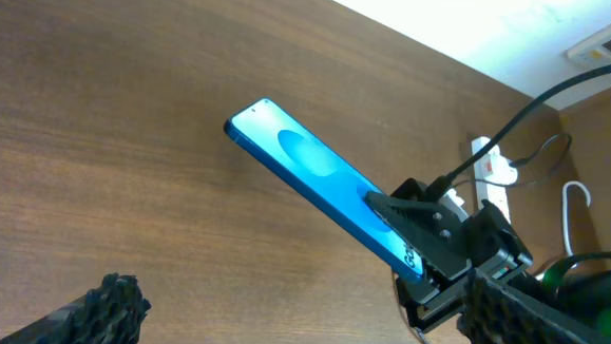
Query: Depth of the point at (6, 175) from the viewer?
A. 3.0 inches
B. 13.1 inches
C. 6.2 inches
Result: B
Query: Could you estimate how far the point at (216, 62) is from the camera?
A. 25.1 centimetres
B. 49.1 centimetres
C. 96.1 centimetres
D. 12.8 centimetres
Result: B
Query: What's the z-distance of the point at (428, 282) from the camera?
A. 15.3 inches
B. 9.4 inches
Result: B
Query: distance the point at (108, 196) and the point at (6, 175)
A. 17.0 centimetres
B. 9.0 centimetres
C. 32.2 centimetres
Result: B
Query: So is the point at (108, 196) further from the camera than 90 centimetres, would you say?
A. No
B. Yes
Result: A
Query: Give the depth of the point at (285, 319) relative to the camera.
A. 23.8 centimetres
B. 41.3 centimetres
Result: B
